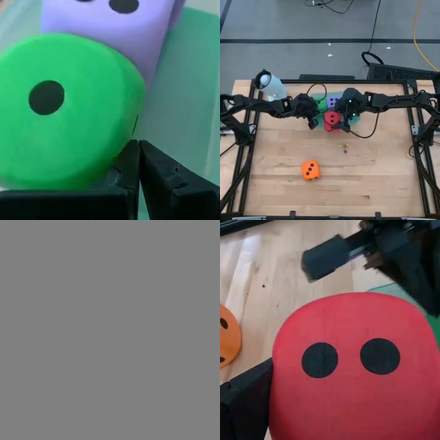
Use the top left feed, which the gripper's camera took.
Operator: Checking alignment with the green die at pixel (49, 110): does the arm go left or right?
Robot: left
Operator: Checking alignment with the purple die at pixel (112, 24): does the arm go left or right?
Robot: left
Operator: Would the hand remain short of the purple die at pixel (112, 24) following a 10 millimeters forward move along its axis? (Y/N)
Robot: Y
